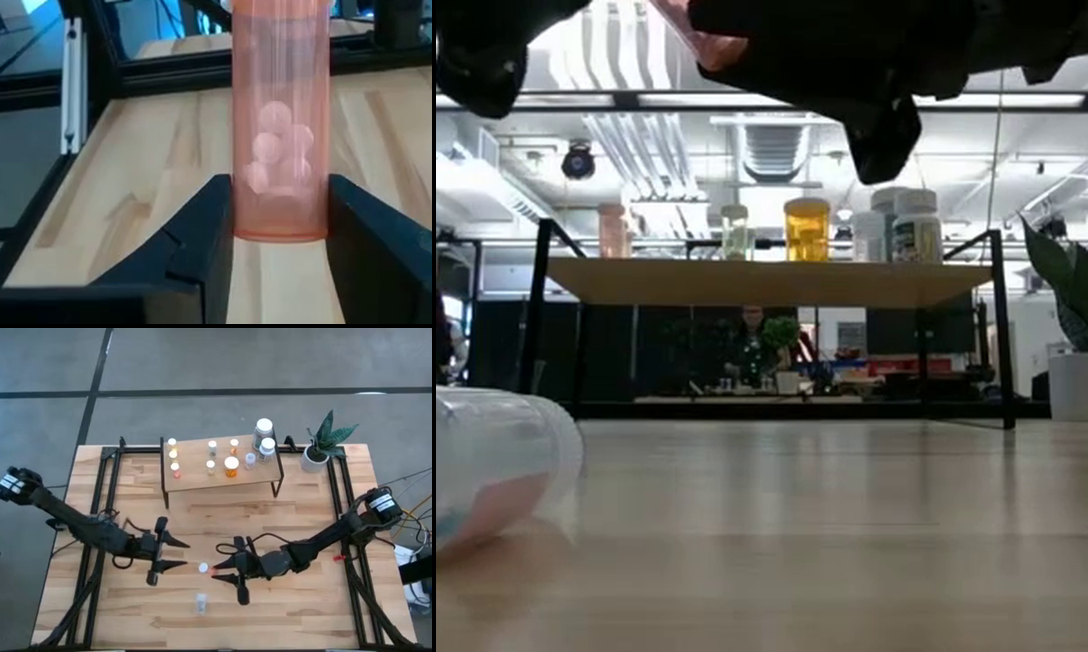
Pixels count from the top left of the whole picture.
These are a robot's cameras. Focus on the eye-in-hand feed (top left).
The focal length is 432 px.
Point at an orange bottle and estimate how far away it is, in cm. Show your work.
Position in the image: (277, 134)
Edge pixels: (233, 112), (330, 112)
Size in pixels = 330 - 233 = 97 px
True size ≈ 2.2 cm
Depth = focal length × true size / size in pixels = 432 × 2.2 / 97 = 9.8 cm
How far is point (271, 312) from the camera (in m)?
0.261
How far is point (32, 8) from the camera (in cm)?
387.0
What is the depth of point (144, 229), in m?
0.335
